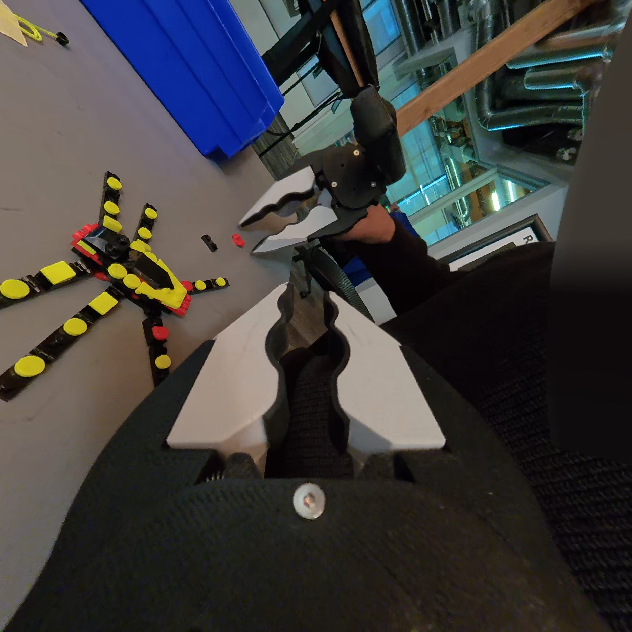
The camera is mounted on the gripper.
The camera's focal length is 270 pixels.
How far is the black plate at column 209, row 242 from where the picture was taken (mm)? Close to 253 mm.
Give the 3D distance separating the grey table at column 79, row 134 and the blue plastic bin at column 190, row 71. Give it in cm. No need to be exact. About 16 cm, straight-line.
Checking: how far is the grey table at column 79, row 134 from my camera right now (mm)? Estimated at 183 mm.
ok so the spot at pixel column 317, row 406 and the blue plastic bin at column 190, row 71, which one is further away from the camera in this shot It would be the blue plastic bin at column 190, row 71.
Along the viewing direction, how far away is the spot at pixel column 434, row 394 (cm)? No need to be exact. Estimated at 8 cm.
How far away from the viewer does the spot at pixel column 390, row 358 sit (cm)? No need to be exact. The depth is 9 cm.
